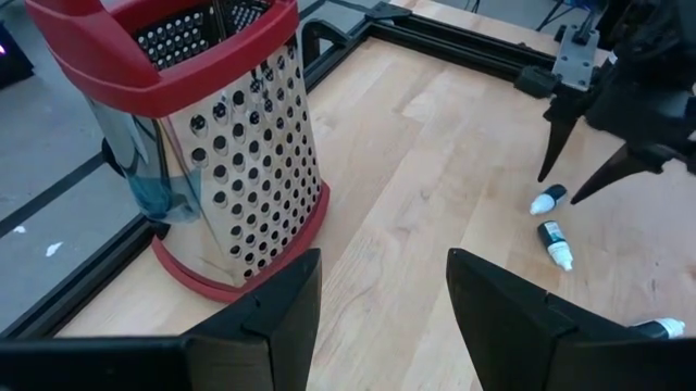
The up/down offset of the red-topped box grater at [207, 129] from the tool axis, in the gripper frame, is 2.8 cm up.
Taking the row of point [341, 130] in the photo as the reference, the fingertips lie below it.
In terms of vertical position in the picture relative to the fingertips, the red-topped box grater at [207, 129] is further up.
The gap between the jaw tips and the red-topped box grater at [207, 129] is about 11.7 cm.
